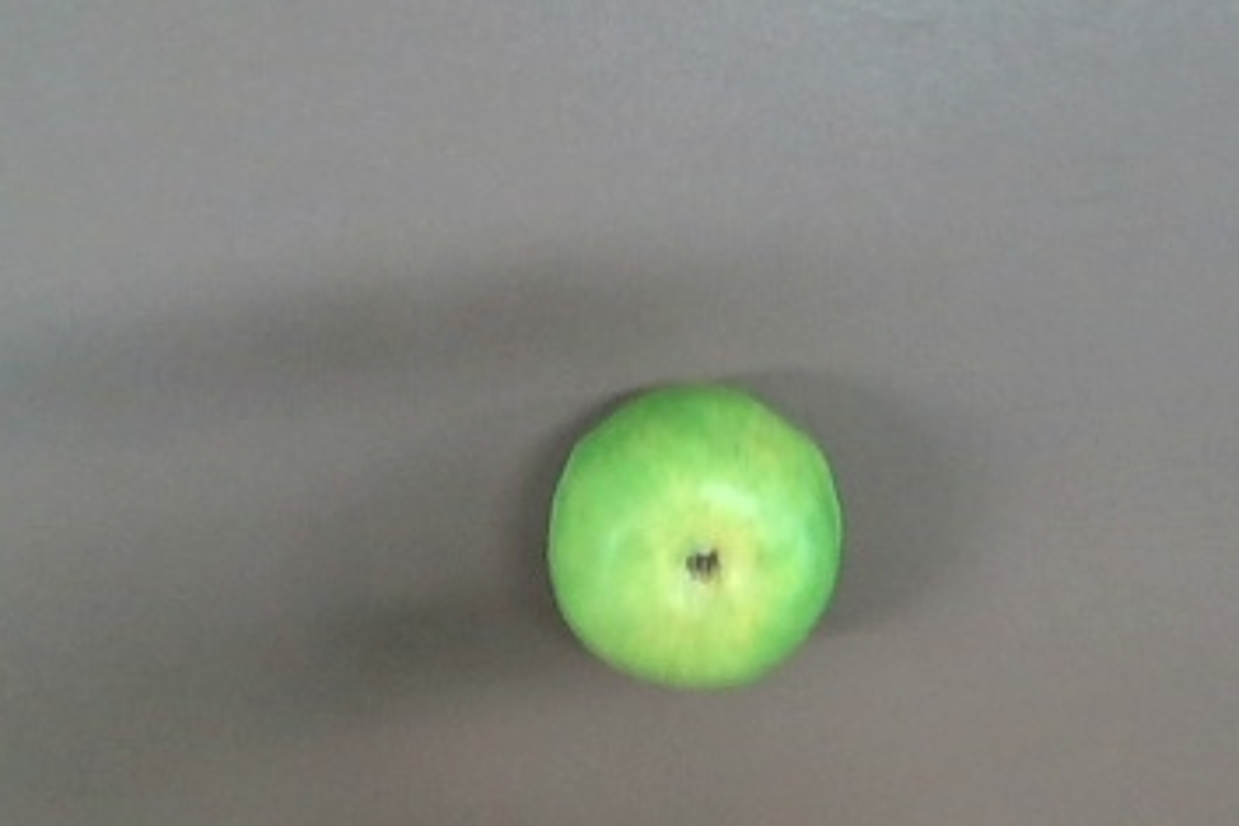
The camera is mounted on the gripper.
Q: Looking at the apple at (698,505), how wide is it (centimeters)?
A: 7.6 centimeters
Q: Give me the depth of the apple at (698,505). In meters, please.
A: 0.340 meters
